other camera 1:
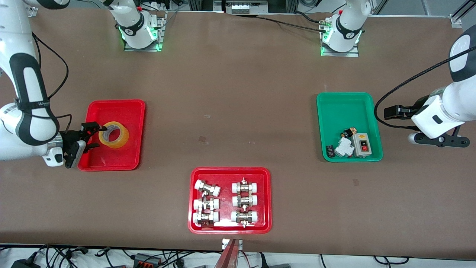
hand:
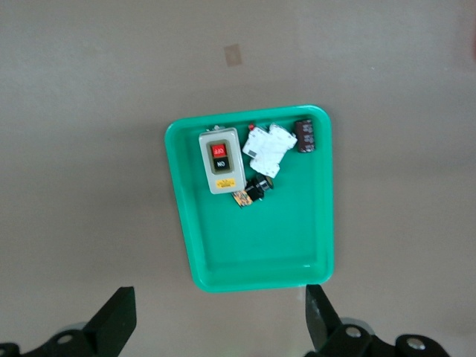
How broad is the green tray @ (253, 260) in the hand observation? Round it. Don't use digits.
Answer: twenty-six centimetres
